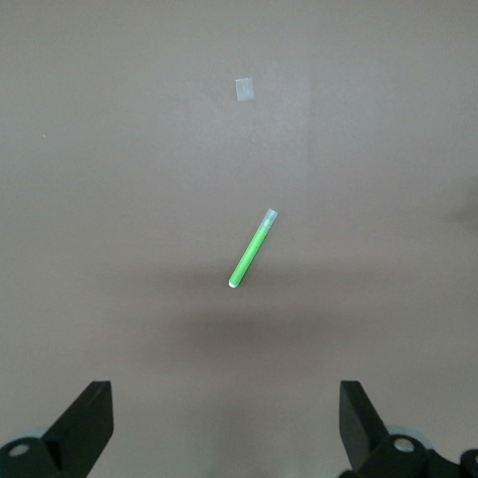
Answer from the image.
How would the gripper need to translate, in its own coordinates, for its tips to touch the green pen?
10 mm to the right, then 13 mm up, then 420 mm forward.
